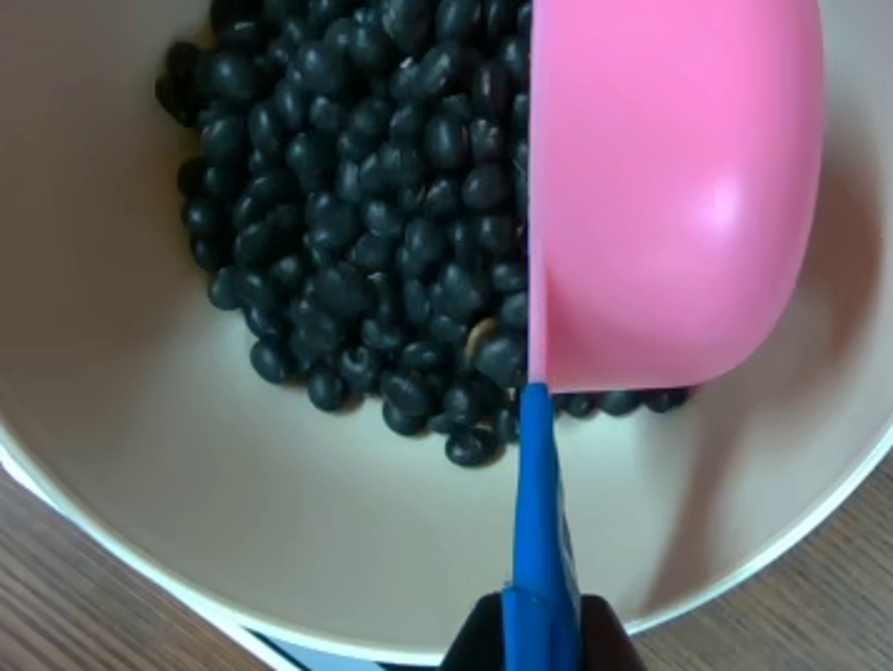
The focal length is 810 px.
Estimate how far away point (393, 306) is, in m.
0.166
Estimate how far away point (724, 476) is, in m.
0.143
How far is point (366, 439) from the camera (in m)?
0.177
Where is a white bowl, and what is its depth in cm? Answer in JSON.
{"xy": [308, 522], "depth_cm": 15.2}
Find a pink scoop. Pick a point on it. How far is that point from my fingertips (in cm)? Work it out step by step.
Where the fingertips would meet: pixel (545, 635), depth ≈ 9.5 cm
Pink scoop: pixel (674, 166), depth ≈ 9.3 cm
Forward = object depth − fingertip depth = 9.3 − 9.5 = -0.2 cm
Right of the fingertips ≈ 1.5 cm
Down from the fingertips ≈ -5.4 cm
Straight-line distance = √(forward² + right² + down²) = √((-0.2)² + 1.5² + (-5.4)²) = 5.6 cm
